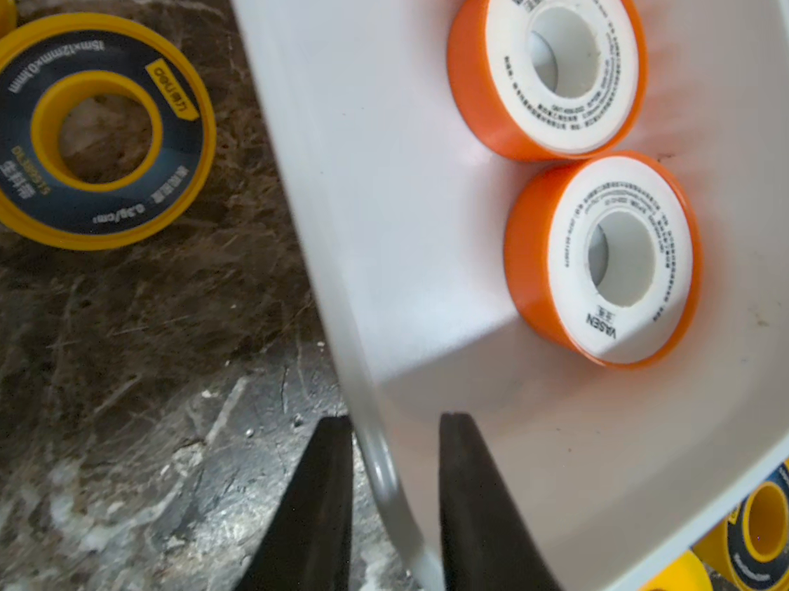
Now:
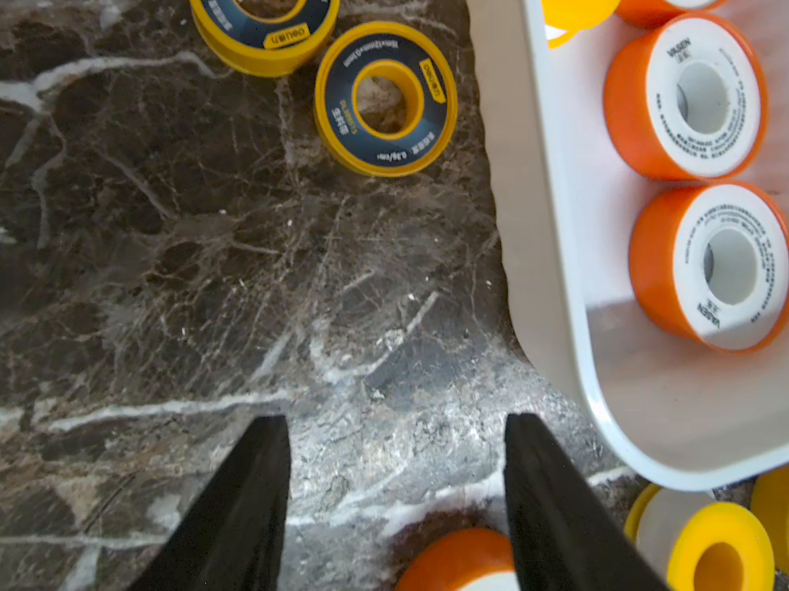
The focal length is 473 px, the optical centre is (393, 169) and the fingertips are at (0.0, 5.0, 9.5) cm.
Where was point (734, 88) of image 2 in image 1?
[604, 33]
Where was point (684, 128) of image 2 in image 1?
[546, 95]
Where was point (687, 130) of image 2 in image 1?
[550, 97]
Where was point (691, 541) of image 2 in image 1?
out of view
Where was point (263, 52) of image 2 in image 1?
out of view
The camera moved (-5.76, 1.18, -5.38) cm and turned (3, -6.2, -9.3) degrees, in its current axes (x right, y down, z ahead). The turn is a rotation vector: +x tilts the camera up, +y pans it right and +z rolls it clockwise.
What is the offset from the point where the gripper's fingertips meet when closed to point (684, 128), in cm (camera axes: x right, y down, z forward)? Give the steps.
In image 1: (546, 95)
Lens distortion: small
With the camera's turn undone = (546, 95) rotated by (-3, 6.2, 9.3) degrees = (612, 148)
Shift in x = 612 − 684 = -72 px
Pixels from centre = 612 − 393 = 219 px
Depth = (focal length × move right − pixels from centre × move ahead) / shift = (473 × (-5.76) − 219 × (-5.38)) / (-72) = (-2724.48 − (-1178.22)) / (-72) = -1546.26 / (-72) = 21.5 cm
Right of the camera ≈ 13.3 cm
Down from the camera ≈ -1.7 cm
From the fingertips = (right, down, depth) − fingertips = (13.3, -1.7, 21.5) − (0.0, 5.0, 9.5) = (13.3, -6.7, 12.0) cm
Would the fingertips close on that exact spot? no
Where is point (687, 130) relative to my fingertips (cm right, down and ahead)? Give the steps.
In image 1: (550, 97)
Lens distortion: small
With the camera's turn undone = (550, 97) rotated by (-3, 6.2, 9.3) degrees = (616, 151)
Shift in x = 616 − 687 = -71 px
Pixels from centre = 616 − 393 = 223 px
Depth = (focal length × move right − pixels from centre × move ahead) / shift = (473 × (-5.76) − 223 × (-5.38)) / (-71) = (-2724.48 − (-1199.74)) / (-71) = -1524.74 / (-71) = 21.5 cm
Right of the camera ≈ 13.4 cm
Down from the camera ≈ -1.6 cm
From the fingertips = (right, down, depth) − fingertips = (13.4, -1.6, 21.5) − (0.0, 5.0, 9.5) = (13.4, -6.6, 12.0) cm
Would the fingertips close on that exact spot? no
